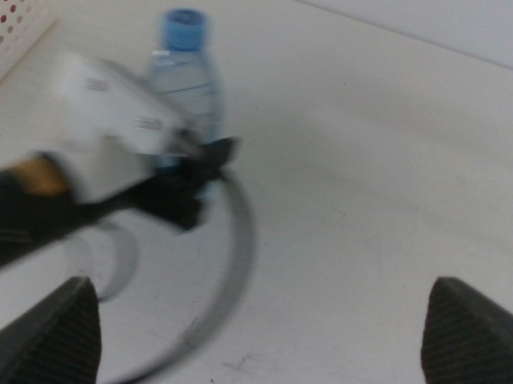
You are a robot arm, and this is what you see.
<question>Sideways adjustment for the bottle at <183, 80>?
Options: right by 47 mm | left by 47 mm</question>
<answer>left by 47 mm</answer>
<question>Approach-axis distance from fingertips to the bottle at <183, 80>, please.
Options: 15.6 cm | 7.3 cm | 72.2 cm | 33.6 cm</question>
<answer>33.6 cm</answer>
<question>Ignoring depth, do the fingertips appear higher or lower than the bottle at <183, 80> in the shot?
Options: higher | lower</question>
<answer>lower</answer>
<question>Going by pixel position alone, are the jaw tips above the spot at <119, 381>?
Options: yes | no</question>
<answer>yes</answer>
